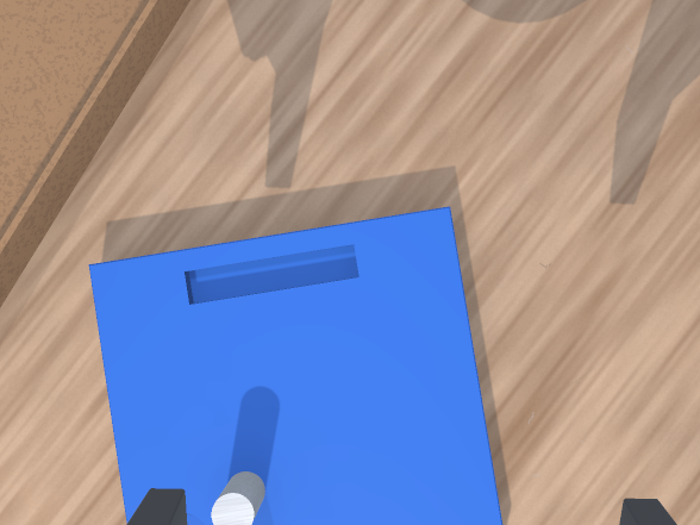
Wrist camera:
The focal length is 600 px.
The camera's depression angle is 87°.
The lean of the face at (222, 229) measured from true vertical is 90°.
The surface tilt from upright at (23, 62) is 90°.
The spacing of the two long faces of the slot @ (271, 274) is 0.01 m.
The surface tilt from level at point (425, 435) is 0°.
